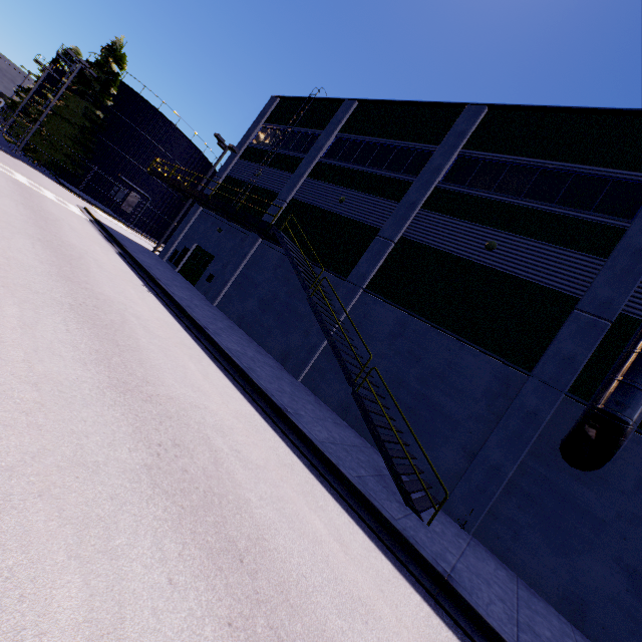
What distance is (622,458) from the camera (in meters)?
8.41

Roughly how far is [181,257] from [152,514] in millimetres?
22003

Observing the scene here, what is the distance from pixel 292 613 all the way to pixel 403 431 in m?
8.52

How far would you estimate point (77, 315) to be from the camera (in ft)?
22.3

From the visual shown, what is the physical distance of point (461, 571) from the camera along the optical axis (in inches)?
259

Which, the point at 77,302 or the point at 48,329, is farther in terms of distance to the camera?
the point at 77,302

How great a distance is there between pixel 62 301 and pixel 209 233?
53.9 feet

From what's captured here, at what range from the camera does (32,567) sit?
2396mm

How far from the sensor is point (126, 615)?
2494 mm

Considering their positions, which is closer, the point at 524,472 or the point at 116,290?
the point at 524,472

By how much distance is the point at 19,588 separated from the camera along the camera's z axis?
224 cm

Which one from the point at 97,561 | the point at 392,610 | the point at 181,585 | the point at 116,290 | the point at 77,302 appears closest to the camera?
the point at 97,561

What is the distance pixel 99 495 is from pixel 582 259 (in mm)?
13581

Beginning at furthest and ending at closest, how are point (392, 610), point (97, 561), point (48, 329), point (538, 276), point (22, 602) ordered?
point (538, 276) > point (48, 329) > point (392, 610) > point (97, 561) > point (22, 602)

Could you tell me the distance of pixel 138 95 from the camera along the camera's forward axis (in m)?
34.4

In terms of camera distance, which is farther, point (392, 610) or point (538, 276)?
point (538, 276)

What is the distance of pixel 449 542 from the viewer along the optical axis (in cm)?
768

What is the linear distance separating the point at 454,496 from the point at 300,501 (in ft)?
20.9

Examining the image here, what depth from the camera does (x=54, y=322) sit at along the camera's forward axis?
19.4 feet

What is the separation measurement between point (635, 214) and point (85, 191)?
1741 inches

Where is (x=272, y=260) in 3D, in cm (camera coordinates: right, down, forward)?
(-273, -340, 1800)

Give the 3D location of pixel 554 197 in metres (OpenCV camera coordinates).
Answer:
(8.58, -4.56, 11.81)

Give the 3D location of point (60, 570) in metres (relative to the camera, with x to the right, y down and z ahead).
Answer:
(-2.02, 1.93, 2.49)
